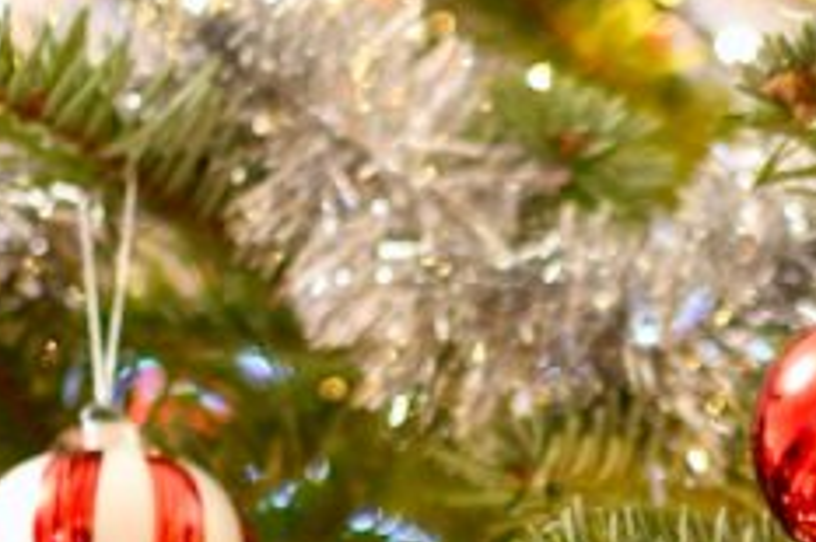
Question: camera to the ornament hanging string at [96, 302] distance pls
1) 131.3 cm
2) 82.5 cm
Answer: 1)

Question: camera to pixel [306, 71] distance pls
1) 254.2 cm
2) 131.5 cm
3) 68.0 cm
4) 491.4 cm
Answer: 2)

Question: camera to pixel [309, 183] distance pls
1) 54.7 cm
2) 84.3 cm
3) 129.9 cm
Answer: 3)

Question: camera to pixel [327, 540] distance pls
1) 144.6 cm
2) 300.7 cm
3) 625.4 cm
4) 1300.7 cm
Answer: 1)

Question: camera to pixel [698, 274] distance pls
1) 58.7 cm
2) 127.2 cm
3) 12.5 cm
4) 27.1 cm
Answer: 2)

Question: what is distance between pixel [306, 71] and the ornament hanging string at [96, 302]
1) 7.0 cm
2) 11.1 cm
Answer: 1)

